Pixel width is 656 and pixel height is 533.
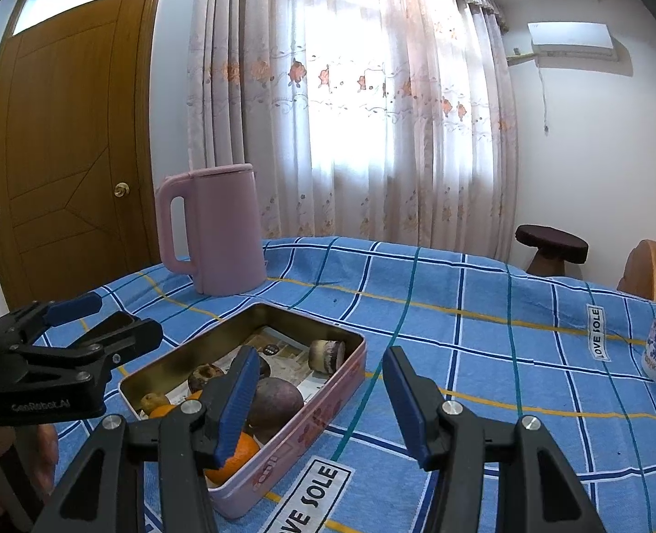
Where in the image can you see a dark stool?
(551, 247)

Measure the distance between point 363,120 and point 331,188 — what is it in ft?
1.253

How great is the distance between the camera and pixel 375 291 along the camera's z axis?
0.432 m

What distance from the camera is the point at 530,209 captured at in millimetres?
1949

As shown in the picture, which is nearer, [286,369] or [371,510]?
[371,510]

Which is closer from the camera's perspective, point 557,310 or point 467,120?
point 557,310

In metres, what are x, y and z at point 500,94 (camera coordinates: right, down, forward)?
(1.390, -1.397, 1.644)

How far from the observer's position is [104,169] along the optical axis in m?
0.768

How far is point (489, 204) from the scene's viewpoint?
1.811 m

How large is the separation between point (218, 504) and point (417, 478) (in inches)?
5.47

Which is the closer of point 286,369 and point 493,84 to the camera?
point 286,369

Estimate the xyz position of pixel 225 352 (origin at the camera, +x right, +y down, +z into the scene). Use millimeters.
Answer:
(-118, 99, 302)

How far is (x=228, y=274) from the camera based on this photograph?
0.452 m

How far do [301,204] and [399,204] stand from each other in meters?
0.561

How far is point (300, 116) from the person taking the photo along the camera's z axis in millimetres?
1032

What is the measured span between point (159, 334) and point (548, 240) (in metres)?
2.080

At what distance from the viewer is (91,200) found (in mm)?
759

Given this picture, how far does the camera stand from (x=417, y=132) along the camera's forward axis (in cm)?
130.4
